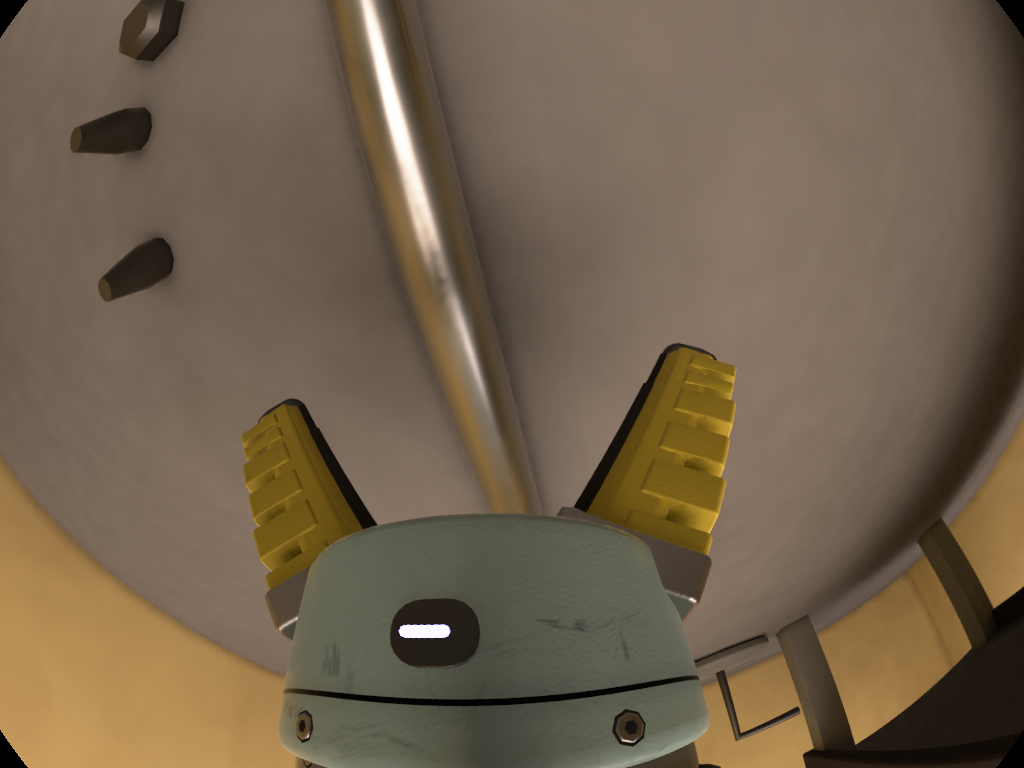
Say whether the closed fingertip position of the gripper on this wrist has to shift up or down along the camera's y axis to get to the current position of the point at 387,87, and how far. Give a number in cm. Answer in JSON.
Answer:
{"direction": "up", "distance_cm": 11.4}

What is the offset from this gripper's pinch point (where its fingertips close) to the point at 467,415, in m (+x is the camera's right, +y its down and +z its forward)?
(-0.012, 0.007, 0.065)

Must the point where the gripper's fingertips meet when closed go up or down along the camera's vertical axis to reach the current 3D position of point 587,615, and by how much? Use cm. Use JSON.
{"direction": "down", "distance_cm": 1.7}

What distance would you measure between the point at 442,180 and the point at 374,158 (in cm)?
2.8

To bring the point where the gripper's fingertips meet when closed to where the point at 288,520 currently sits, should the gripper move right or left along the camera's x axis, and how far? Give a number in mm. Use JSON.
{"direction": "left", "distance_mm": 38}

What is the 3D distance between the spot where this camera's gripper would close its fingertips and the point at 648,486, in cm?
6.5

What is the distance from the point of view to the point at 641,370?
0.22 m

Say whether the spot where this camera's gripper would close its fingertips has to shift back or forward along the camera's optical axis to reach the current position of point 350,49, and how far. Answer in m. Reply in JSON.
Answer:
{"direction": "back", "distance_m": 0.030}

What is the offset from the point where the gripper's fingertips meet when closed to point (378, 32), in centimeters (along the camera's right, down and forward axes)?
(-3.8, -13.3, -3.4)

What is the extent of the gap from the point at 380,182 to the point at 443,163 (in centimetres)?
2.5

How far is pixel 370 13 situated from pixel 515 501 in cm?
25.8

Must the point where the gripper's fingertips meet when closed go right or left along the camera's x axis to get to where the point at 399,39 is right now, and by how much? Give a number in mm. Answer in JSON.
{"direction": "left", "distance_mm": 31}

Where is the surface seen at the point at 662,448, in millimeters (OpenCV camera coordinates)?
(31, 13, 72)

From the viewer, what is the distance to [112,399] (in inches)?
7.82

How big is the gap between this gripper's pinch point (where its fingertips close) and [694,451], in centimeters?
6.8

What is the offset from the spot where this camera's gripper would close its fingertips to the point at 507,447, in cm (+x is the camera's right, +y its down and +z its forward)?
(0.7, 2.6, 8.3)

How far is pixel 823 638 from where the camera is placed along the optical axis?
1696mm

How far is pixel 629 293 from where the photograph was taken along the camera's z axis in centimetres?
18.8

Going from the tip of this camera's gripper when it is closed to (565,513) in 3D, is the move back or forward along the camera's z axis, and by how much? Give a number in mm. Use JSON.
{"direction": "back", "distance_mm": 57}

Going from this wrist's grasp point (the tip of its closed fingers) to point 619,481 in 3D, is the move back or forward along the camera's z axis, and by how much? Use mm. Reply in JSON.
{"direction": "back", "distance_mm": 50}
